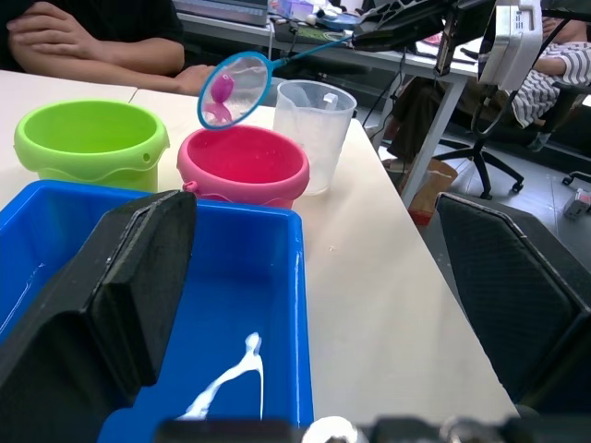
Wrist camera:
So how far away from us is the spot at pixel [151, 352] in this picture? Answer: 68 millimeters
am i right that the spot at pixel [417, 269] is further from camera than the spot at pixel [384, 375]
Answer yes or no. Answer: yes
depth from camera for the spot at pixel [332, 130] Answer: 406 millimeters
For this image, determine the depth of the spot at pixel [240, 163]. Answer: 383 millimeters
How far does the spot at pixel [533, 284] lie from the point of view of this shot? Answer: 65 millimeters
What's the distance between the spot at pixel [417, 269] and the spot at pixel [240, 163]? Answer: 218 millimeters
